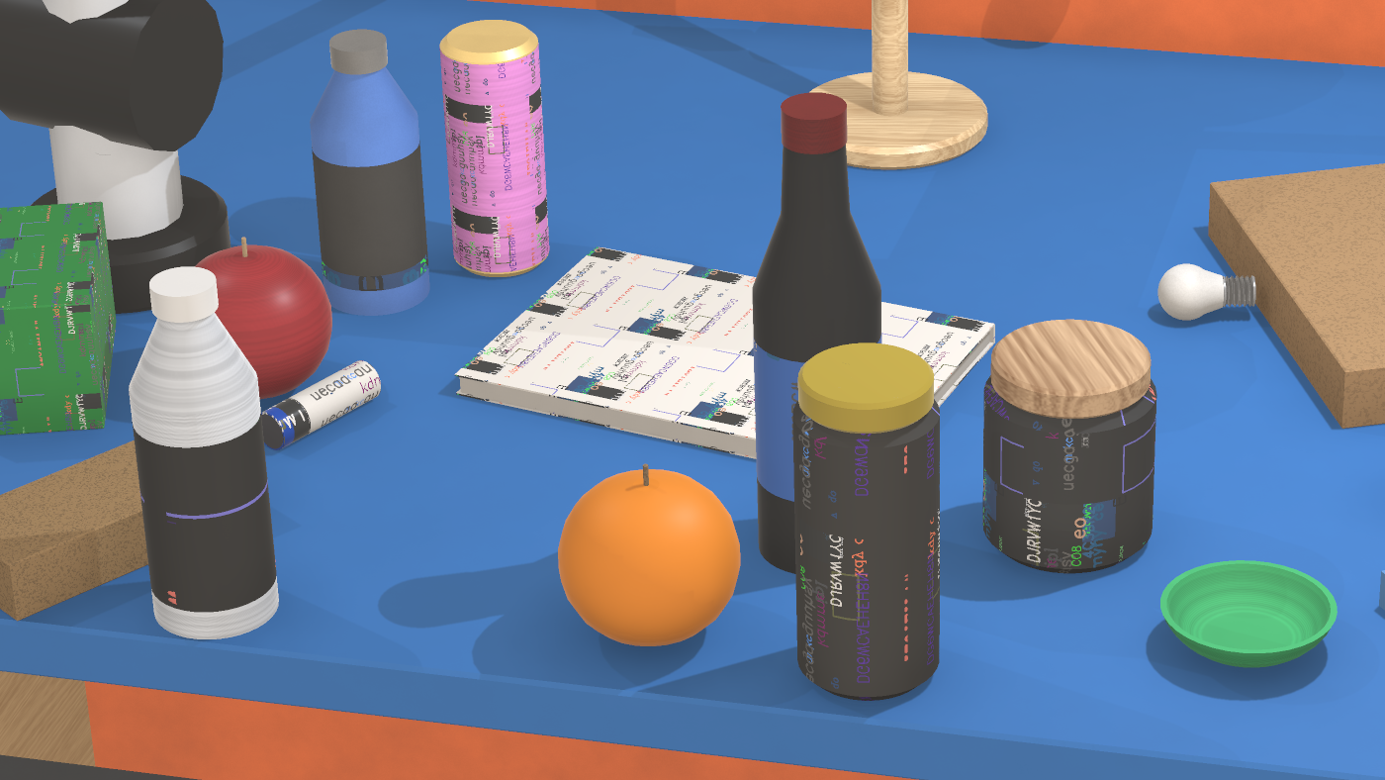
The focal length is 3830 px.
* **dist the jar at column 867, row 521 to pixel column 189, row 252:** 0.55 meters.
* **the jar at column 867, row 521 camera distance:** 1.67 meters.
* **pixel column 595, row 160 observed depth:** 2.23 meters.
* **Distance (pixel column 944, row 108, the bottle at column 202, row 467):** 0.66 meters.
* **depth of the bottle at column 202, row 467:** 1.74 meters.
